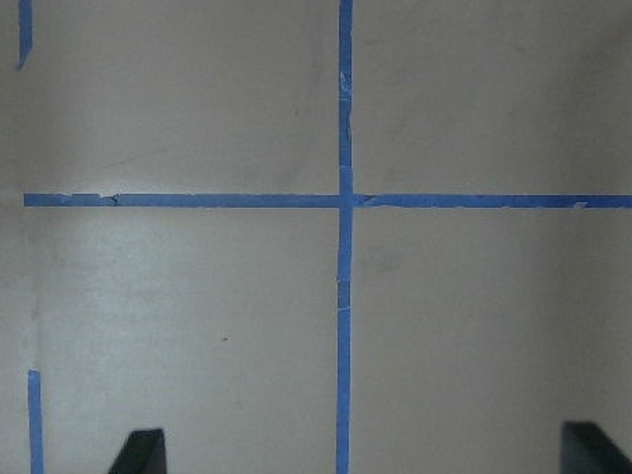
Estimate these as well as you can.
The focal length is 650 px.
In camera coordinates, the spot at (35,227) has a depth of 505 mm.
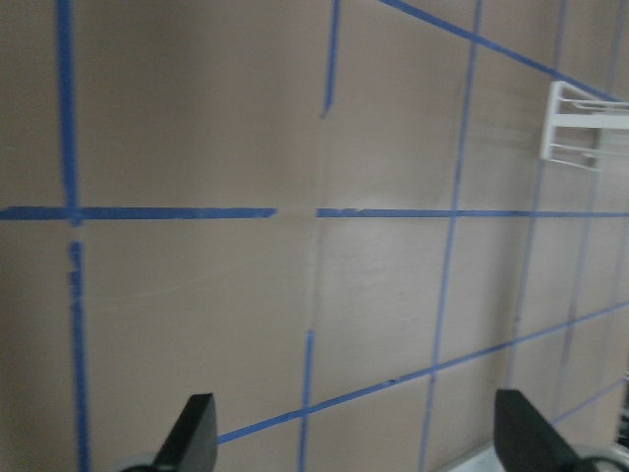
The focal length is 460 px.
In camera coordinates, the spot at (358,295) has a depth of 564 mm.
